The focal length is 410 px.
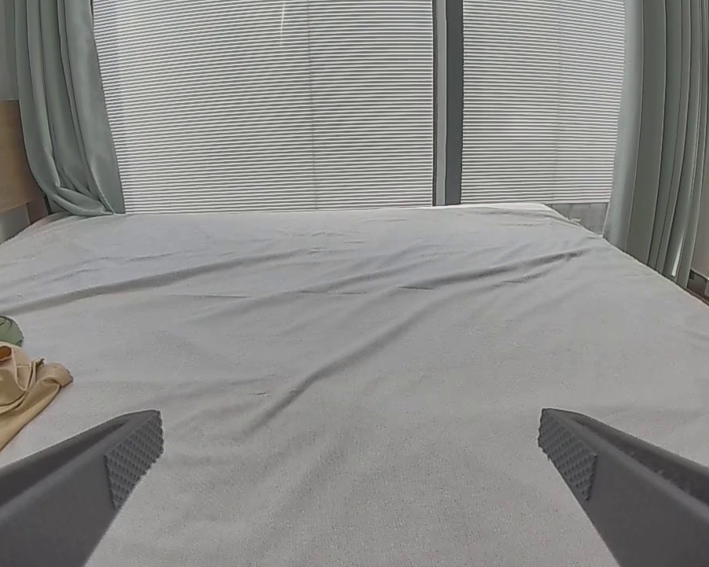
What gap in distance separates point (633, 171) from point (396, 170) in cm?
95.1

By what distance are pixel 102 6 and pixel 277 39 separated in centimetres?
75.2

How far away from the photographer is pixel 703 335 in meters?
0.609

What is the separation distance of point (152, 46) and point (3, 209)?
83.0 cm

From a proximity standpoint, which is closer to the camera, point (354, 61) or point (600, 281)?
point (600, 281)

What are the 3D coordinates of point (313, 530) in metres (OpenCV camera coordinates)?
(-0.039, 0.245, 0.379)

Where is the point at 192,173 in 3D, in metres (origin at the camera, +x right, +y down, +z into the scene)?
(-0.645, -0.422, 1.506)

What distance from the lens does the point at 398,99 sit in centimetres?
145.0

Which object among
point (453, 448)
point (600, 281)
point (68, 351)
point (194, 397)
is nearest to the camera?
point (453, 448)

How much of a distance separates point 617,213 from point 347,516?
62.01 inches

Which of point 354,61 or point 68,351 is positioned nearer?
point 68,351

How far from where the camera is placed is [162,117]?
55.68 inches

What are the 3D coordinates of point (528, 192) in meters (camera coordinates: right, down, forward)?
(0.686, -0.341, 1.497)

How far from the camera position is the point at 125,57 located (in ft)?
4.290

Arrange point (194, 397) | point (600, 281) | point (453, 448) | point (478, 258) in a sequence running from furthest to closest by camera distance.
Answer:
point (478, 258), point (600, 281), point (194, 397), point (453, 448)

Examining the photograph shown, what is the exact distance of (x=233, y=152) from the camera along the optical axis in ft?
4.881

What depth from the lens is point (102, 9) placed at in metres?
1.219

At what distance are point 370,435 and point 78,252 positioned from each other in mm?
1040

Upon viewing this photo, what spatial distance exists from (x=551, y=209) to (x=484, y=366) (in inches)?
40.75

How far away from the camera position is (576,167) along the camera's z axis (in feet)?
4.792

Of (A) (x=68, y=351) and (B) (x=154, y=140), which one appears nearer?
(A) (x=68, y=351)

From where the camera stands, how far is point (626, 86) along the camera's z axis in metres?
1.264

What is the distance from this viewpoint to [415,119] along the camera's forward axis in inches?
58.47
